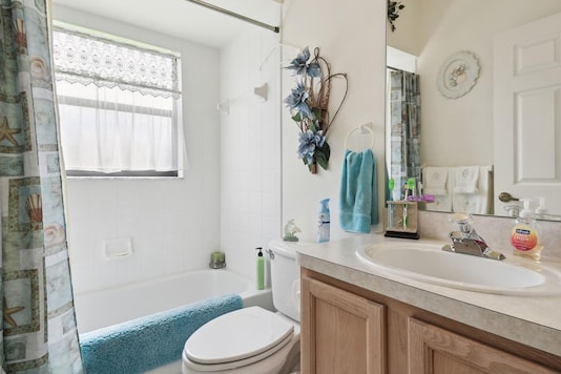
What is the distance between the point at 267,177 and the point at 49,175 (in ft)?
4.03

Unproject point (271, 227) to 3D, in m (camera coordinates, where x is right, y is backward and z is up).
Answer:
(-0.06, -2.06, -0.28)

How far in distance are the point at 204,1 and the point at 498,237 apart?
1.98 m

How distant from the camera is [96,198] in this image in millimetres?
2035

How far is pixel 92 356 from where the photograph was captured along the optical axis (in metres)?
1.32

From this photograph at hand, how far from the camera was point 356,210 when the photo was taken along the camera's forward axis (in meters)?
1.36

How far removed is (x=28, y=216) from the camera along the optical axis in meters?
1.18

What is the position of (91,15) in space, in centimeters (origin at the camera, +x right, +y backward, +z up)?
(-130, -198, 119)

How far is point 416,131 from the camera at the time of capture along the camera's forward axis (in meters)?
1.25

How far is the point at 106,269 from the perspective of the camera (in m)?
2.08

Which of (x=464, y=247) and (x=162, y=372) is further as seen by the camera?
(x=162, y=372)

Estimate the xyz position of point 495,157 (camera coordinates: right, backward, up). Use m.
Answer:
(0.72, -1.02, 0.10)

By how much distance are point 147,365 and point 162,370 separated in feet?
0.30

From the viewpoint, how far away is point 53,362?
1248mm

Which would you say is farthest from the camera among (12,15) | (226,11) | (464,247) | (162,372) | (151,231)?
(151,231)

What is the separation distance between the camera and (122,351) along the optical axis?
1.37 m

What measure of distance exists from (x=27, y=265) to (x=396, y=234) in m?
1.49

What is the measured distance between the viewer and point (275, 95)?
1.99 m

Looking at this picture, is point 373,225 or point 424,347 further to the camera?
point 373,225

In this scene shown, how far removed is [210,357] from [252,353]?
0.53ft

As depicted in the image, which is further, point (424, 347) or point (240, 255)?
point (240, 255)

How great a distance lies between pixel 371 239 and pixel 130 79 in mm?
1993

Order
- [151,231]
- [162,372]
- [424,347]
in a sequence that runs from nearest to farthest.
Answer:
1. [424,347]
2. [162,372]
3. [151,231]
